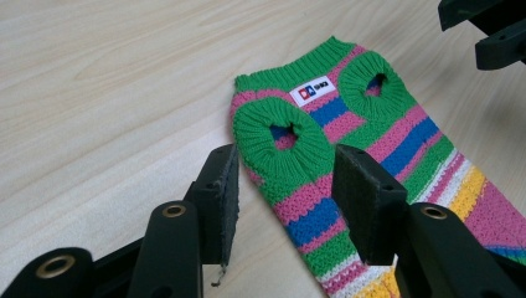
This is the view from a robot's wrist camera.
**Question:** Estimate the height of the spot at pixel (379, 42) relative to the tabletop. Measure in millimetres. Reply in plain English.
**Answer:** Relative to the tabletop, the height of the spot at pixel (379, 42) is 0mm.

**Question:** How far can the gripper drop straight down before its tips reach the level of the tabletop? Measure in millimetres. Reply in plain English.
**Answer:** The tool tip's height over the tabletop is 58mm.

